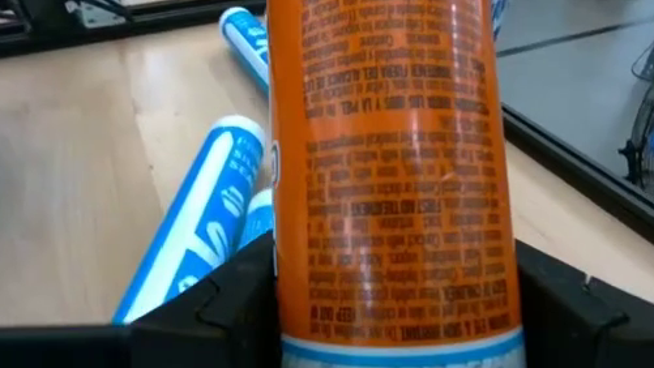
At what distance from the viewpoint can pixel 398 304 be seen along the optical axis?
65 millimetres

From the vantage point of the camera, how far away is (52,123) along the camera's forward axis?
0.418m

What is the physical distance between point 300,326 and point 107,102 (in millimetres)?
453

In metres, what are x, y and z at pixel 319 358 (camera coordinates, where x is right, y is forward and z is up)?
(-0.001, 0.068, -0.028)

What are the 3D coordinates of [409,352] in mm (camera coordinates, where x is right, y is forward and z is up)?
(12, 64, -26)

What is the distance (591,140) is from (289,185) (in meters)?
2.009

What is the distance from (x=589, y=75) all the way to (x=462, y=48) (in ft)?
8.473

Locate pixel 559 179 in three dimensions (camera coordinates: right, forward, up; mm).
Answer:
(191, 336, 4)

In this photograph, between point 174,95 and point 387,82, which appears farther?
point 174,95

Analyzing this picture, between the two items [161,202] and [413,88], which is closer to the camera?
[413,88]

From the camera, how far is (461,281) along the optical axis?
0.066m

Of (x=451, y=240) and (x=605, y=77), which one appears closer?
(x=451, y=240)

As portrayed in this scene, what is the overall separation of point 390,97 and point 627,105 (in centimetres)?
238.3

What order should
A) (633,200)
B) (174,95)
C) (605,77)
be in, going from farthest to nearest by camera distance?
1. (605,77)
2. (174,95)
3. (633,200)

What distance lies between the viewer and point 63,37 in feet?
1.777

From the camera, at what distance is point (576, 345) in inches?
2.45

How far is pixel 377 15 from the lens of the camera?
0.070 meters

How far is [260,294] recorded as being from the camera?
72 mm

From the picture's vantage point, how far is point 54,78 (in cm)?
48.9

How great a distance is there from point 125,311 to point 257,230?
7.4 cm

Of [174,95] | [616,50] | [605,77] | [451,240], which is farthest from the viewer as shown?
[616,50]

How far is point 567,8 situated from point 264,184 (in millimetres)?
3431

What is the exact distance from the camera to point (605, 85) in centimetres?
208.3
